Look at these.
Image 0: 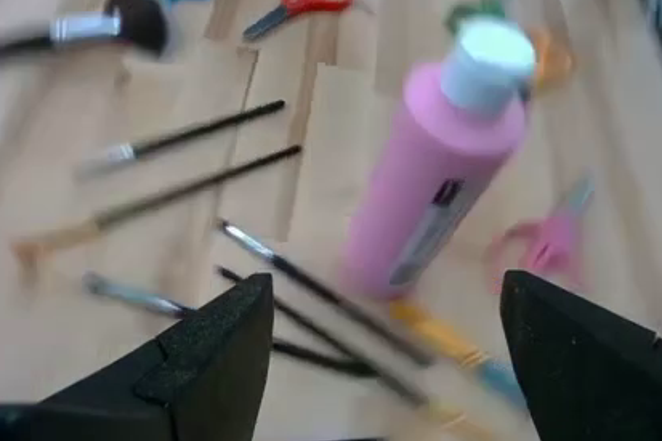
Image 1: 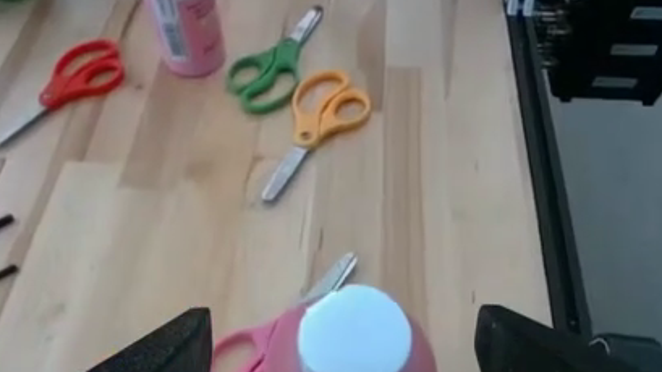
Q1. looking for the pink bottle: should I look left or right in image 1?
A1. left

